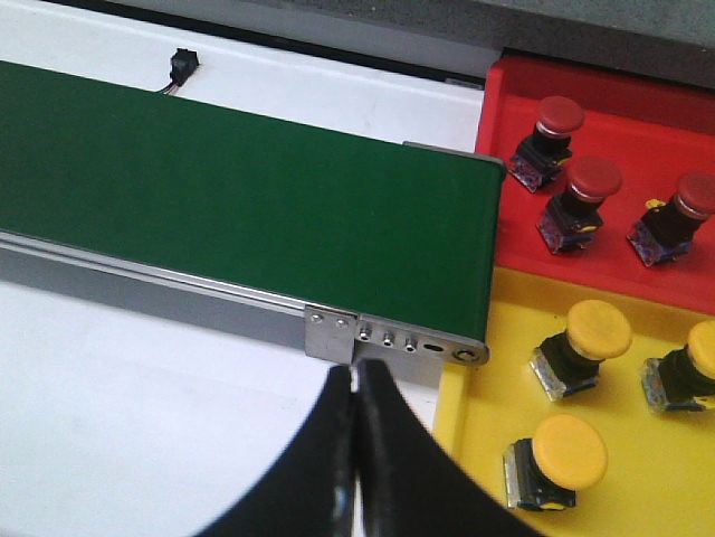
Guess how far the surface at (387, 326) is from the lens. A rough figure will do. The estimated depth of the surface at (387, 326) from the camera is 33 cm.
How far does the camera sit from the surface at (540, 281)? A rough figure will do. The distance between the lens and the surface at (540, 281) is 40 cm.
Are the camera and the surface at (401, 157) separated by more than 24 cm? yes
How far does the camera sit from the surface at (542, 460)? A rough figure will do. Looking through the camera, the surface at (542, 460) is about 28 cm away.
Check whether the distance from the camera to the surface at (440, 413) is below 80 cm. yes
